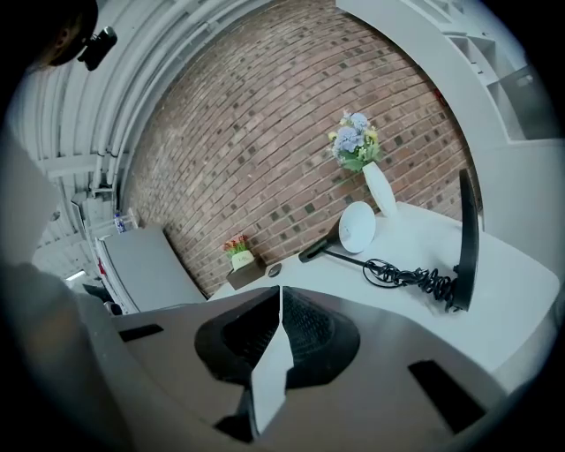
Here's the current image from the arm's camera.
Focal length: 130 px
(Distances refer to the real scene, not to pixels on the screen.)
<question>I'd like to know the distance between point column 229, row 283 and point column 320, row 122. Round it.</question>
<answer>108cm.</answer>
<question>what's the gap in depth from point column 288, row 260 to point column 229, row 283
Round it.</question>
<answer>19cm.</answer>
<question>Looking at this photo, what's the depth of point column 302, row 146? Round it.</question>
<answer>56cm.</answer>
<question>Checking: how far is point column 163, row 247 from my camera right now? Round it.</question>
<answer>85cm.</answer>
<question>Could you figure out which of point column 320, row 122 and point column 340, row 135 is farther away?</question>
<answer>Point column 320, row 122.</answer>
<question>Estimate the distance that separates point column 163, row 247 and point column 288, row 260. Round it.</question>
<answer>100cm.</answer>
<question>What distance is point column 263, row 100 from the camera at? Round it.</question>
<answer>53cm.</answer>
